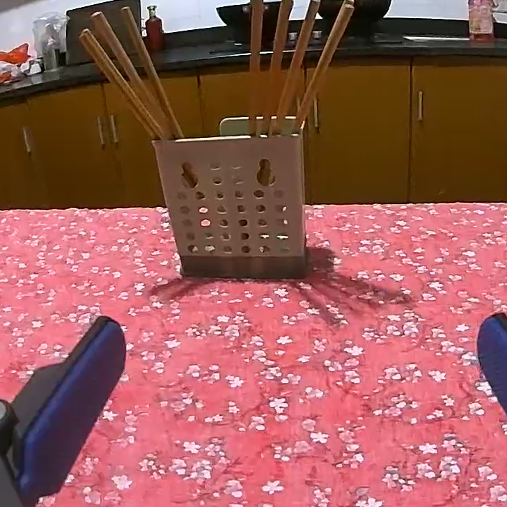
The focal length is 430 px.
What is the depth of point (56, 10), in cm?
181.0
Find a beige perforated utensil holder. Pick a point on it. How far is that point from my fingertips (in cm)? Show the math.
Where the fingertips would meet: pixel (306, 320), depth ≈ 12.9 cm
Beige perforated utensil holder: pixel (232, 192), depth ≈ 37.7 cm
Ahead = object depth - fingertip depth = 37.7 - 12.9 = 24.8 cm
Right of the fingertips ≈ -6.3 cm
Down from the fingertips ≈ -4.5 cm
Straight-line distance = √(ahead² + right² + down²) = √(24.8² + (-6.3)² + (-4.5)²) = 26.0 cm
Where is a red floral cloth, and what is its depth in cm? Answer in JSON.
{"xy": [310, 447], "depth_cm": 23.4}
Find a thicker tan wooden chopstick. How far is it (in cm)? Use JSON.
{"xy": [89, 42], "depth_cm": 29.8}
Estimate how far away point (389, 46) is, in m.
1.413
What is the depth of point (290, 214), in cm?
38.5
